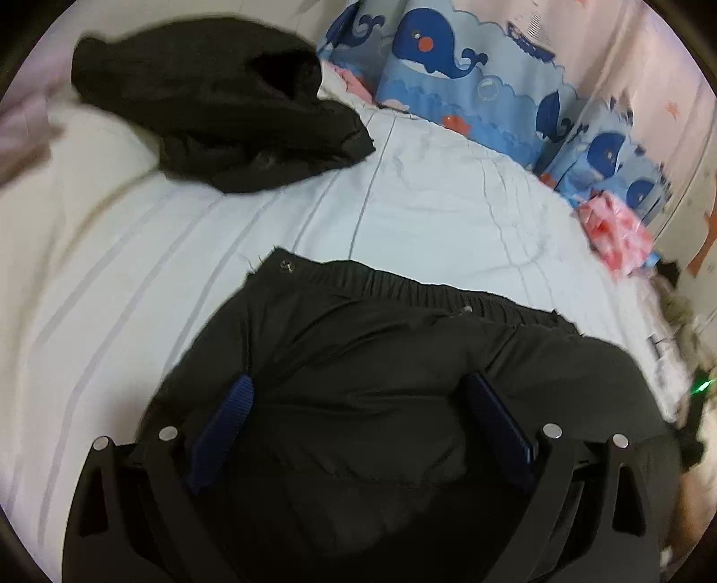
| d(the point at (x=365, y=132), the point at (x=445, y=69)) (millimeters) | 614 |
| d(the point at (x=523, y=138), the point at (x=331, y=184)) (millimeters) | 976 |
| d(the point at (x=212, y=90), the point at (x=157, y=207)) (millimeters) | 175 |
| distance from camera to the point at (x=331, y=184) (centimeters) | 43.8 |
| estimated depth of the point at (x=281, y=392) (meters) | 0.129 |
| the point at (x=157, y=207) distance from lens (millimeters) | 285 |
